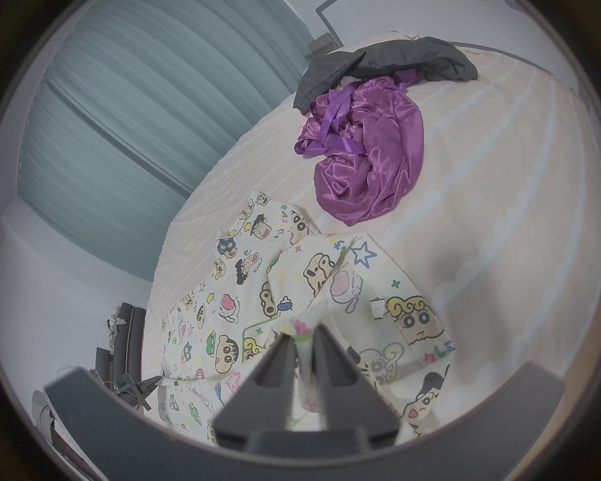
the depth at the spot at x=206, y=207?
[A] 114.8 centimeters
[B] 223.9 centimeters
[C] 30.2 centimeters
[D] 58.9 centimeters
[D] 58.9 centimeters

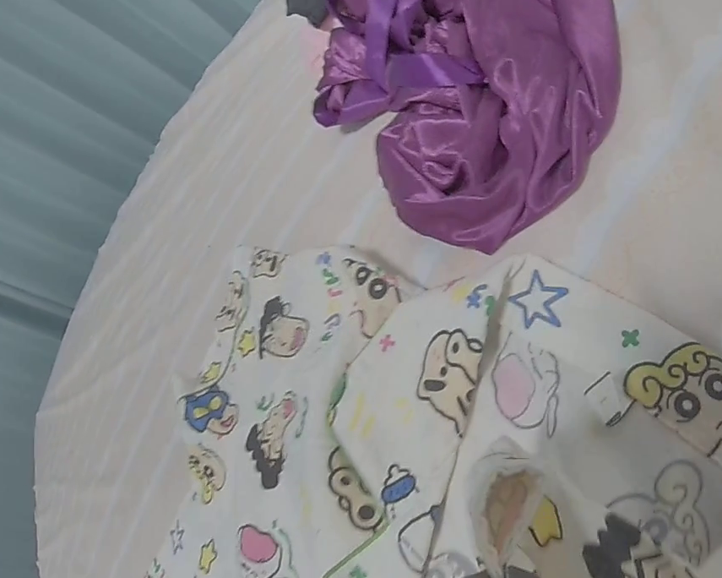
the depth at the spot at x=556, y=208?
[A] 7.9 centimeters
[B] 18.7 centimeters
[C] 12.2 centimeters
[B] 18.7 centimeters

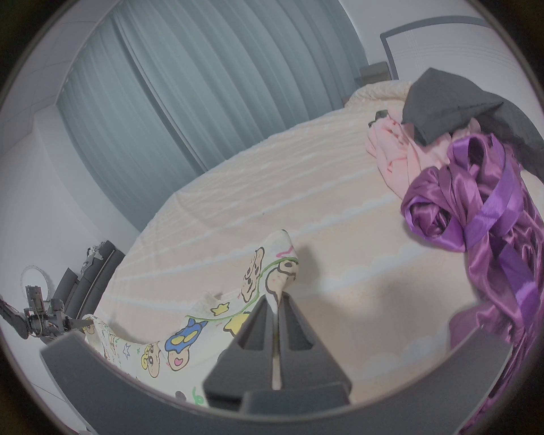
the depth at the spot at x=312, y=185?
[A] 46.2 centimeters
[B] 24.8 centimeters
[B] 24.8 centimeters

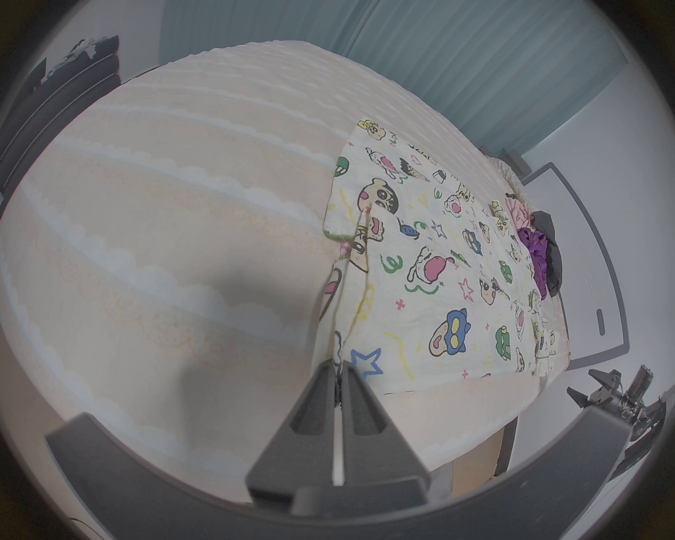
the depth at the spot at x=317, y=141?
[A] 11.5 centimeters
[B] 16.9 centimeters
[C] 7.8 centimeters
[B] 16.9 centimeters

